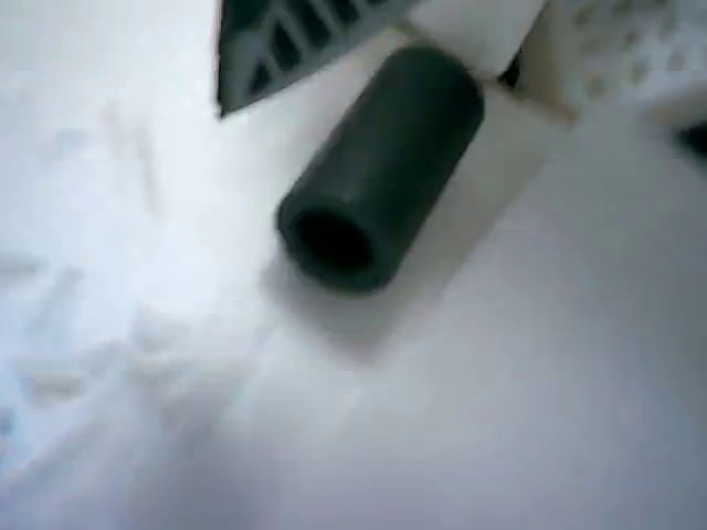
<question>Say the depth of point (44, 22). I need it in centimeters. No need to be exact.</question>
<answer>13cm.</answer>
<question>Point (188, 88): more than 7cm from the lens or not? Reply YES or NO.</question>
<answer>YES</answer>
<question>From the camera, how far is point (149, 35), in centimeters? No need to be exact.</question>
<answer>Around 13cm.</answer>
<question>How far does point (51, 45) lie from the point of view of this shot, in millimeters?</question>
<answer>About 137mm from the camera.</answer>
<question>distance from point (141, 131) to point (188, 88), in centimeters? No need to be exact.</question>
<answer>About 2cm.</answer>
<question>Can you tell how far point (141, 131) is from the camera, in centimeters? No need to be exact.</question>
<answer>Depth: 14cm.</answer>
